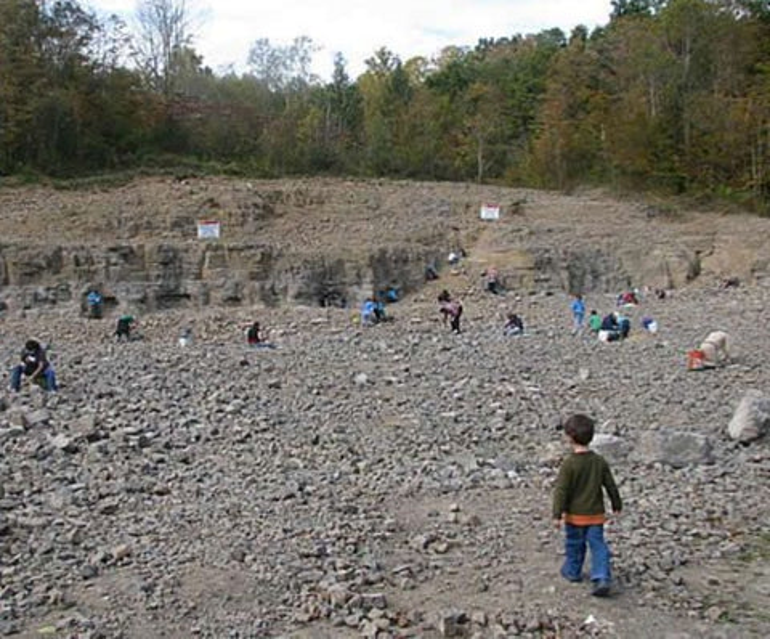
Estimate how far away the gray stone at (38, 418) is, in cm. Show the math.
Edges: (25, 420), (49, 414)
Real span ≈ 34.1 cm
Span in the image = sqrt((49 - 25)^2 + (420 - 414)^2) = 25 px
Focal length ≈ 950 px
Depth = focal length * real span / span in the image = 950 * 34.1 / 25 = 1295.8 cm
